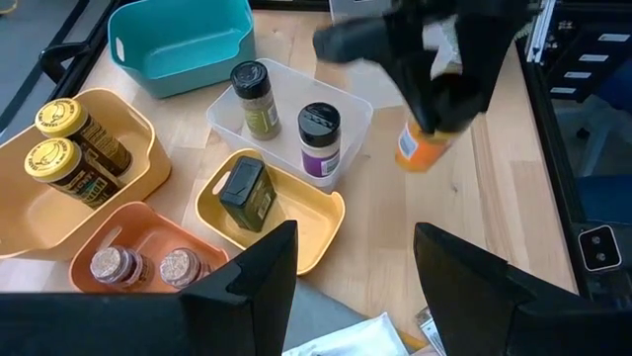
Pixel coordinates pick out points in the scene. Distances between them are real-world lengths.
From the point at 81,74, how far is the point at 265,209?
0.416m

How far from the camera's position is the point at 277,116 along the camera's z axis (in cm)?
44.6

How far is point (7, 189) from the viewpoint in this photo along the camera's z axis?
396 mm

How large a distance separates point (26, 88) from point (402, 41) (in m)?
2.284

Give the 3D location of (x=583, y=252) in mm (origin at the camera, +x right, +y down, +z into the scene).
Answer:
(295, 79, 352)

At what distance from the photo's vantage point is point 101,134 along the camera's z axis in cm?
39.0

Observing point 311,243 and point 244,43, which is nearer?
point 311,243

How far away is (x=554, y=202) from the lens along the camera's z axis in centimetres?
40.2

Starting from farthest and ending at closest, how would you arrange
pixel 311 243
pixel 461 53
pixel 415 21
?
pixel 311 243, pixel 461 53, pixel 415 21

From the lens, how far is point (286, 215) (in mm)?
403

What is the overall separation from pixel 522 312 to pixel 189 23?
0.624 metres

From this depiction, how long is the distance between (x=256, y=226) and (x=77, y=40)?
2231 mm

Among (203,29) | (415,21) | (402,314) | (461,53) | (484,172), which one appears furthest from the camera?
(203,29)

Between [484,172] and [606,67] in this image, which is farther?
[606,67]

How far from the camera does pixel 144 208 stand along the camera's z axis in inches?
14.19

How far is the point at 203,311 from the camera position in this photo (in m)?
0.040

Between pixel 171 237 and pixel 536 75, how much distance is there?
1.913 feet

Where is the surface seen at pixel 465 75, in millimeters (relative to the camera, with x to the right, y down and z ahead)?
(117, -84, 252)

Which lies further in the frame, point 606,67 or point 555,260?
point 606,67

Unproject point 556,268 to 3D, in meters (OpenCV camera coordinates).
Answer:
(0.274, 0.100, 0.364)

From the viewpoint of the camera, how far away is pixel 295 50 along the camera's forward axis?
543mm

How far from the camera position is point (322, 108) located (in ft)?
1.113

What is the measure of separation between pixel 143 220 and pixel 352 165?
267mm
